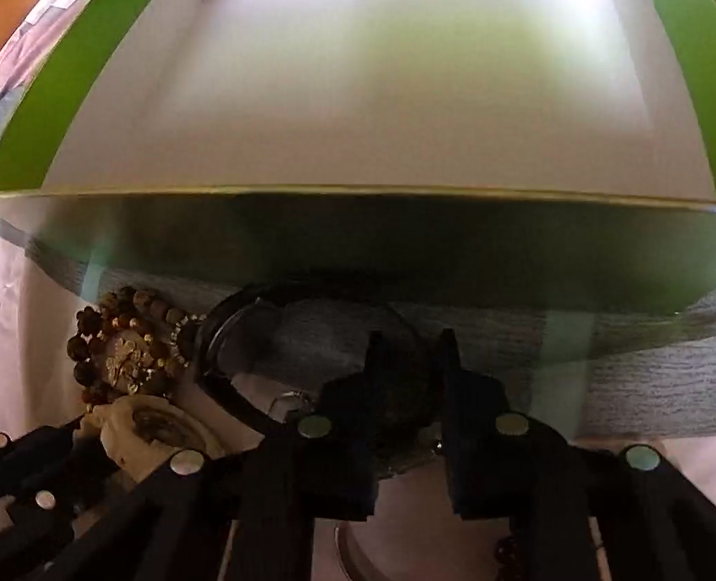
What is the distance between the camera and point (268, 172)?
(A) 17 cm (B) 9 cm
A
Estimate depth: the black watch @ (254, 339).
(A) 7 cm (B) 14 cm
B
From the camera's point of view, how much farther is point (85, 349) than point (653, 371)?
(A) 5 cm (B) 4 cm
A
quick q: point (650, 166) under 10 cm from the cam?
(A) Yes (B) No
B
I'd like the distance from the camera to point (120, 319).
(A) 27 cm (B) 17 cm
B
Which sits in front relative to the camera, point (660, 100) or point (180, 188)?
(A) point (660, 100) (B) point (180, 188)
B
